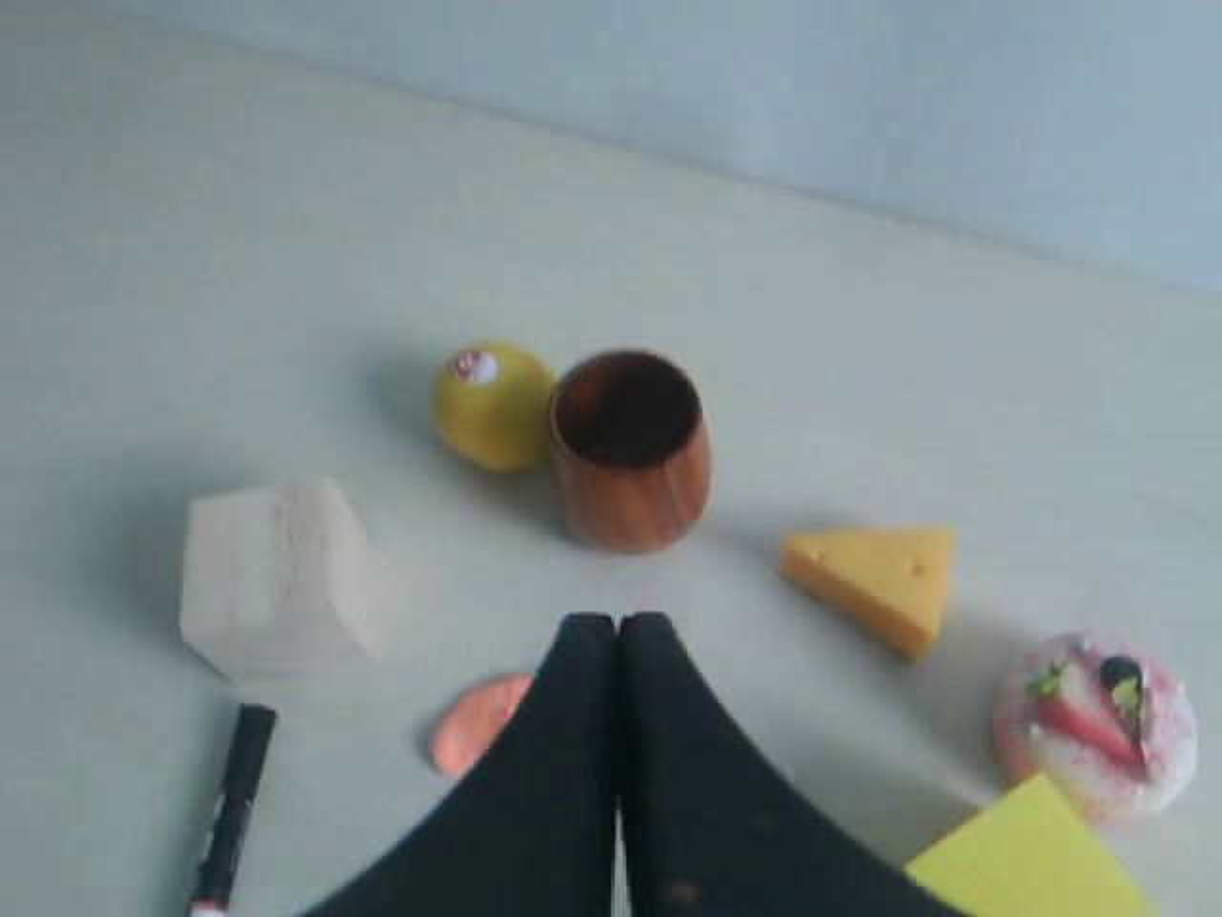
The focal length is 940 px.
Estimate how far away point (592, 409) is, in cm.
42.9
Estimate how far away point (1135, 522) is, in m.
0.434
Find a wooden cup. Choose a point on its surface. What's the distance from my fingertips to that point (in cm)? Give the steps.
Where the fingertips would meet: at (620, 686), depth ≈ 12.0 cm
Wooden cup: at (625, 419), depth ≈ 44.0 cm
Forward = object depth - fingertip depth = 44.0 - 12.0 = 32.0 cm
Right of the fingertips ≈ 0.6 cm
Down from the fingertips ≈ -3.5 cm
Distance = √(forward² + right² + down²) = √(32.0² + 0.6² + (-3.5)²) = 32.2 cm
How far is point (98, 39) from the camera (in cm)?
71.9
